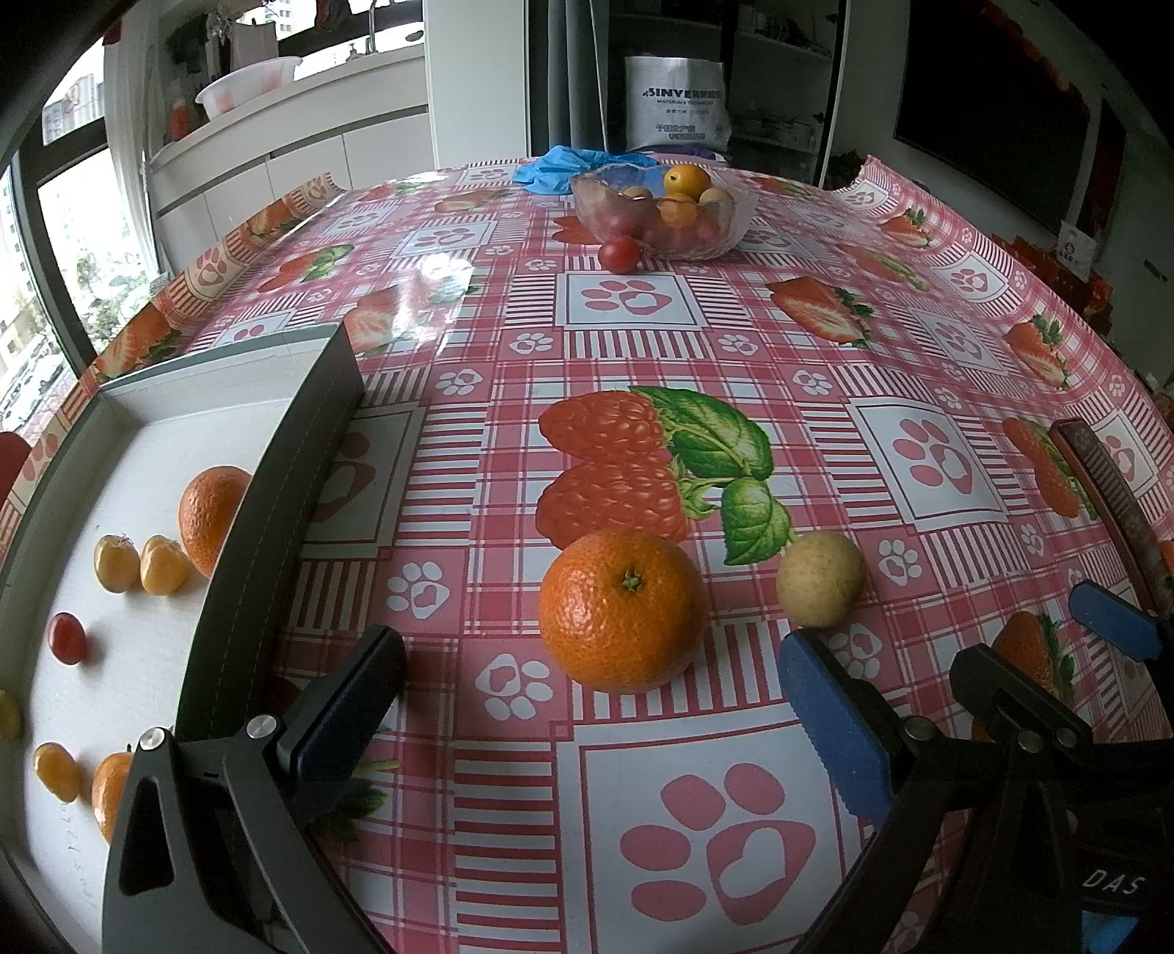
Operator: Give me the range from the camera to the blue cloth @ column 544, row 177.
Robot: 36.5 cm.
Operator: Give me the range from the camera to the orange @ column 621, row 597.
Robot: 8.9 cm.
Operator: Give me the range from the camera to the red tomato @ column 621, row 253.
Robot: 23.5 cm.
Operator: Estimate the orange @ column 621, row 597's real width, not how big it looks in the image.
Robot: 3.7 cm.
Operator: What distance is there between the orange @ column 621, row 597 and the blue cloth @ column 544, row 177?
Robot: 44.3 cm.
